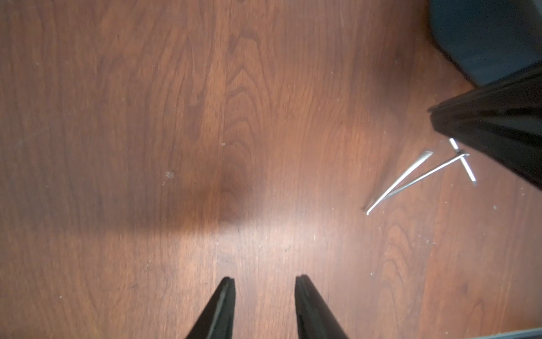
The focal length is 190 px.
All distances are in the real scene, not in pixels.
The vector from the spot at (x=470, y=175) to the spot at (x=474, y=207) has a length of 0.04 metres.
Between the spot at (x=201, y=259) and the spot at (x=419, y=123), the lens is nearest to the spot at (x=201, y=259).
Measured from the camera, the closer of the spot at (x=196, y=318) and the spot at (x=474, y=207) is the spot at (x=196, y=318).
